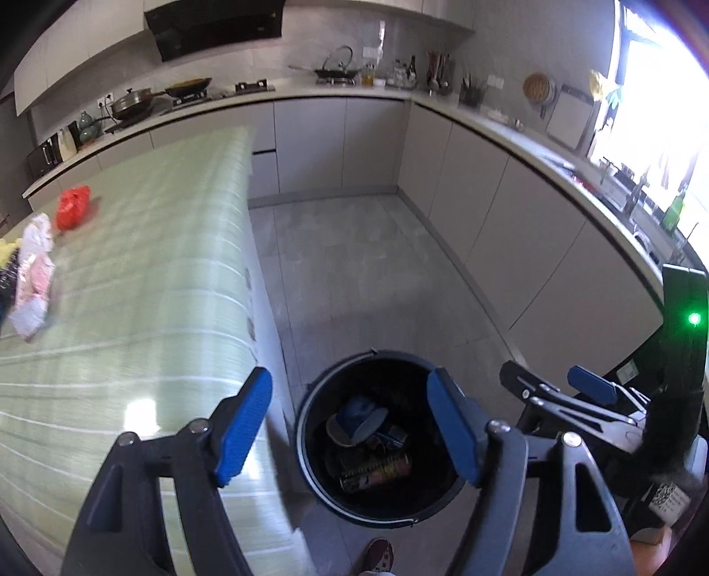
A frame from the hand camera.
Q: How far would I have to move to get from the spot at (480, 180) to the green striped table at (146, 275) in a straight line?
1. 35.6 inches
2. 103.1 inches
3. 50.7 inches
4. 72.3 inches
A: 3
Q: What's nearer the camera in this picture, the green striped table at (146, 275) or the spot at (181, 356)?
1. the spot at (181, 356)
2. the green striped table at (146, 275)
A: 1
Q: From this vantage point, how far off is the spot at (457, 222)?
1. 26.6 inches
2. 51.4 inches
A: 2
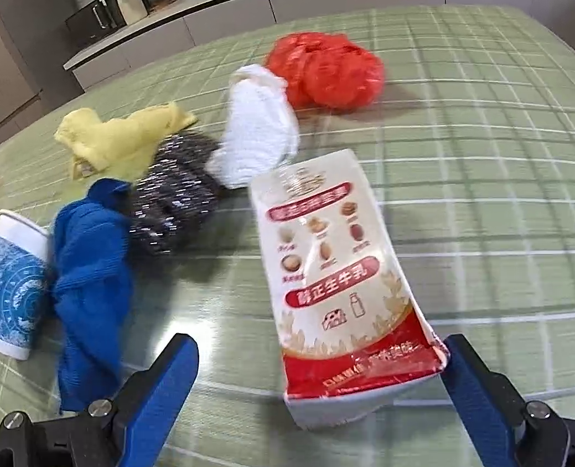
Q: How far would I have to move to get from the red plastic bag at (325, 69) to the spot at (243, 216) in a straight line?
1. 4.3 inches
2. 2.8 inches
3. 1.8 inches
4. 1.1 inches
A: 1
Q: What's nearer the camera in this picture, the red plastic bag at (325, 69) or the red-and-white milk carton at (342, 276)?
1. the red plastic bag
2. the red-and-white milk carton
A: 2
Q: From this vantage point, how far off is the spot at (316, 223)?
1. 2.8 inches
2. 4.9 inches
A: 2
